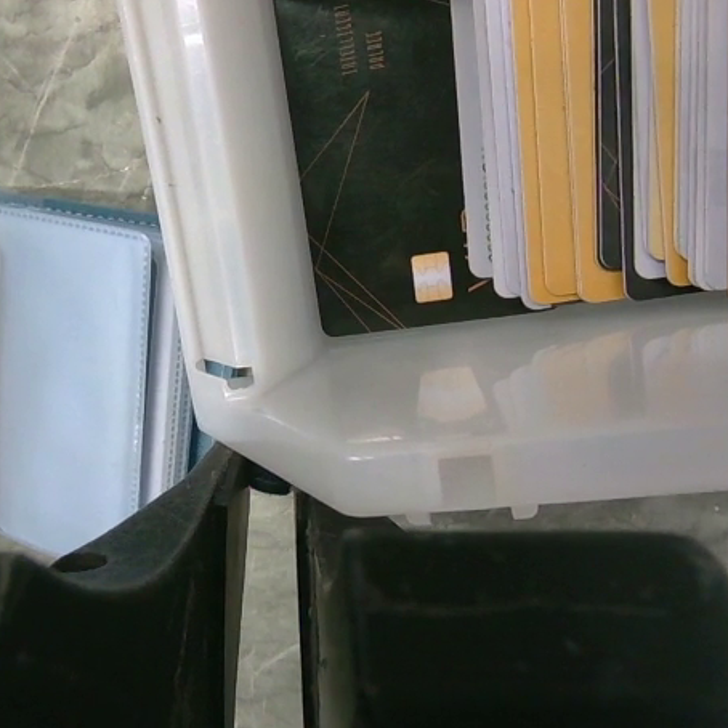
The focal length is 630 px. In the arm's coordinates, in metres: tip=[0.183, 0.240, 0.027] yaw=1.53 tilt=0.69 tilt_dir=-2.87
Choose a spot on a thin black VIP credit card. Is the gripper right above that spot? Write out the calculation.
Thin black VIP credit card: at (368, 63)
Spot straight below the gripper: (285, 441)
Gap right in the image ~ 0.016 m
Gap up in the image ~ 0.085 m
Image right, in the arm's axes = (cos(yaw), sin(yaw)) = (cos(1.53), sin(1.53)) = (0.041, 0.999)
Image up, in the arm's axes = (-sin(yaw), cos(yaw)) = (-0.999, 0.041)
Move = gap right * image right + gap up * image up = 0.016 * (0.041, 0.999) + 0.085 * (-0.999, 0.041) = (-0.084, 0.019) m
Target = tip + move = (0.183, 0.240) + (-0.084, 0.019) = (0.099, 0.259) m
Distance to move = sqrt((-0.084)**2 + 0.019**2) = 0.086 m
Lined up (within 0.02 m)? 0.086 >= 0.02, so no
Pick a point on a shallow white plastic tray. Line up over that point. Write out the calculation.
Shallow white plastic tray: at (292, 395)
Spot straight below the gripper: (285, 441)
Gap right in the image ~ 0.008 m
Gap up in the image ~ 0.019 m
Image right, in the arm's axes = (cos(yaw), sin(yaw)) = (cos(1.53), sin(1.53)) = (0.041, 0.999)
Image up, in the arm's axes = (-sin(yaw), cos(yaw)) = (-0.999, 0.041)
Move = gap right * image right + gap up * image up = 0.008 * (0.041, 0.999) + 0.019 * (-0.999, 0.041) = (-0.019, 0.009) m
Target = tip + move = (0.183, 0.240) + (-0.019, 0.009) = (0.164, 0.249) m
Distance to move = sqrt((-0.019)**2 + 0.009**2) = 0.021 m
Lined up before the move (within 0.02 m)? 0.021 >= 0.02, so no
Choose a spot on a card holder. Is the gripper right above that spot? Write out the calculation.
Card holder: at (92, 400)
Spot straight below the gripper: (285, 441)
Gap right in the image ~ -0.051 m
Gap up in the image ~ 0.006 m
Image right, in the arm's axes = (cos(yaw), sin(yaw)) = (cos(1.53), sin(1.53)) = (0.041, 0.999)
Image up, in the arm's axes = (-sin(yaw), cos(yaw)) = (-0.999, 0.041)
Move = gap right * image right + gap up * image up = -0.051 * (0.041, 0.999) + 0.006 * (-0.999, 0.041) = (-0.008, -0.051) m
Target = tip + move = (0.183, 0.240) + (-0.008, -0.051) = (0.175, 0.189) m
Distance to move = sqrt((-0.008)**2 + (-0.051)**2) = 0.052 m
Lined up (within 0.02 m)? 0.052 >= 0.02, so no
